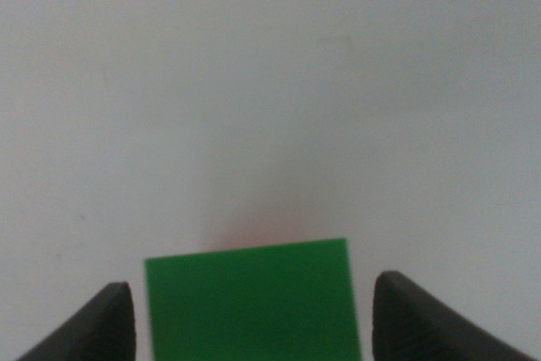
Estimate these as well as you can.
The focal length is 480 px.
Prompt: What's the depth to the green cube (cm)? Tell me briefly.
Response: Looks like 12.4 cm.

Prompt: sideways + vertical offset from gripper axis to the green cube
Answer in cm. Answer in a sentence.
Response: Correction is 0.2 cm left and 0.4 cm down.

